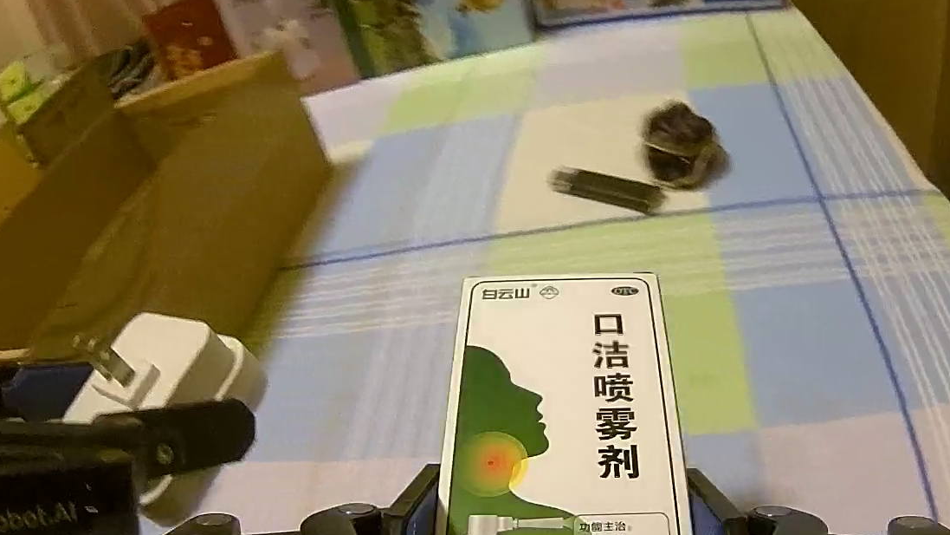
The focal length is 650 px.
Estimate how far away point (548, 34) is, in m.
0.679
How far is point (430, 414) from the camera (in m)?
0.339
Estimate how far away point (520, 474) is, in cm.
12.7
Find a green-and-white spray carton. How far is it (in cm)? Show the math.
Pixel: (565, 464)
Edges: (439, 476), (684, 469)
Apparent span = √((684 − 439)² + (476 − 469)²) = 245 px
Actual span ≈ 5.0 cm
Depth = focal length × actual span ÷ apparent span = 650 × 5.0 ÷ 245 = 13.3 cm
